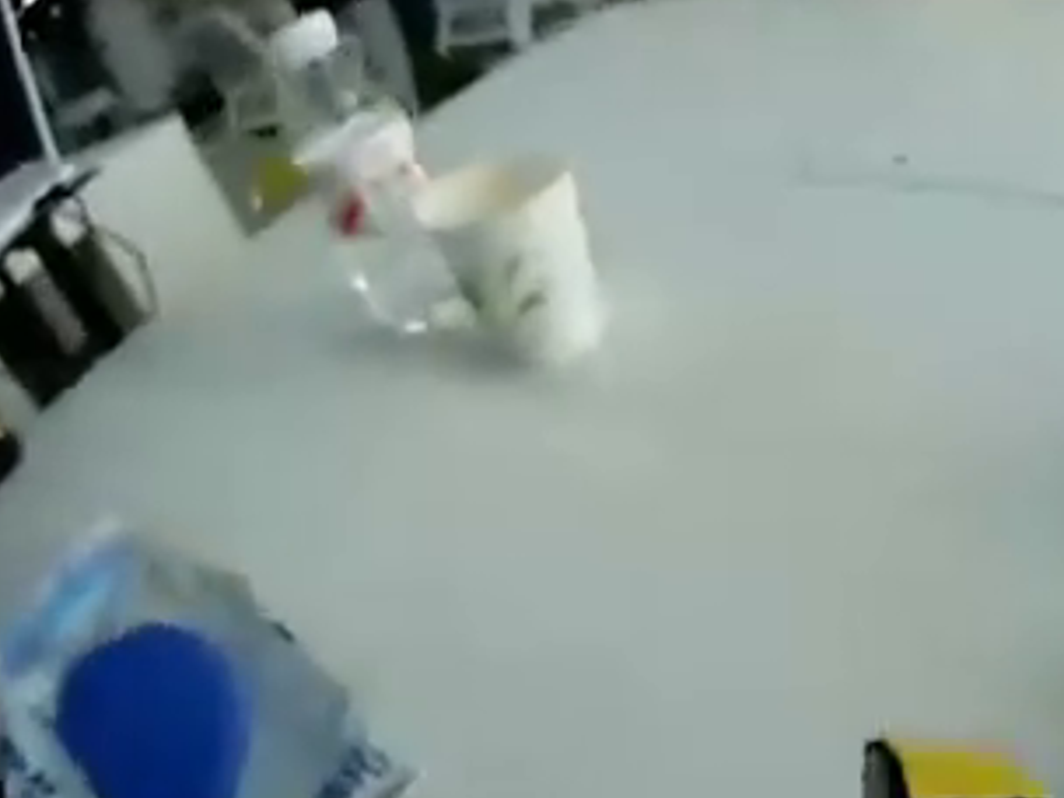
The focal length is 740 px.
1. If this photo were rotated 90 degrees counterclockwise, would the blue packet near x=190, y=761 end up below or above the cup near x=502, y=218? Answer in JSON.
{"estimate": "below"}
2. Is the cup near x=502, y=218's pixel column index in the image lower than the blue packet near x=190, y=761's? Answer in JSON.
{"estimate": "no"}
